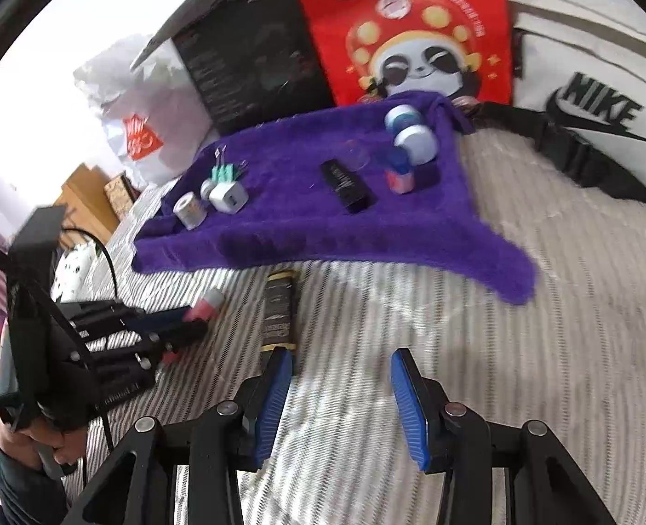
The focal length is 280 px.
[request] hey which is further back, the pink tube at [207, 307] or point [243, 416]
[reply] The pink tube at [207, 307].
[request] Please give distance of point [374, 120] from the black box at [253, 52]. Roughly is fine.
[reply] 199 millimetres.
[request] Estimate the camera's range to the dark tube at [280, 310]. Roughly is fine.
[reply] 188 millimetres.
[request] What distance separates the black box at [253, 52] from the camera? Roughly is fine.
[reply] 299 millimetres.
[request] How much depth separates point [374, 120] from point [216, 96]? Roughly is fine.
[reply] 68 millimetres.
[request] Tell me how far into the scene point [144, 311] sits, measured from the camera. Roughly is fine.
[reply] 196 millimetres.
